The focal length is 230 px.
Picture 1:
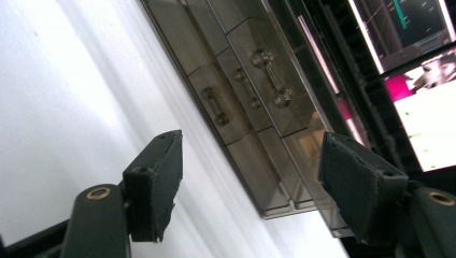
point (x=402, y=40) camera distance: 119.8 cm
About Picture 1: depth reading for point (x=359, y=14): 126.3 cm
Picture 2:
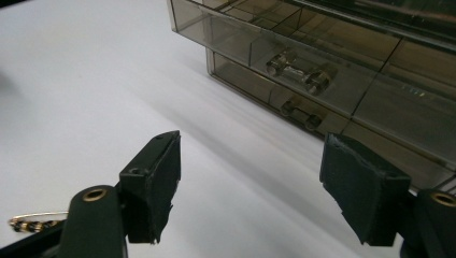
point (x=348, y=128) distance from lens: 18.5 cm
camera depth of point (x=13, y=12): 37.6 cm
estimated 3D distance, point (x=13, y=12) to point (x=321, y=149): 50.6 cm
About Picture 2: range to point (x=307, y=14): 16.4 cm
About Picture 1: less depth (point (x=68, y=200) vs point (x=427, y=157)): Point (x=68, y=200)
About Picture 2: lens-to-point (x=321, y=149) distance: 20.3 cm
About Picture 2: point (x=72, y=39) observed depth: 32.3 cm
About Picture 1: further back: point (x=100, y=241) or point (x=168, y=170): Point (x=168, y=170)
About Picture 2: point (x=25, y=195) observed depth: 18.1 cm
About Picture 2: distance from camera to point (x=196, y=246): 15.6 cm
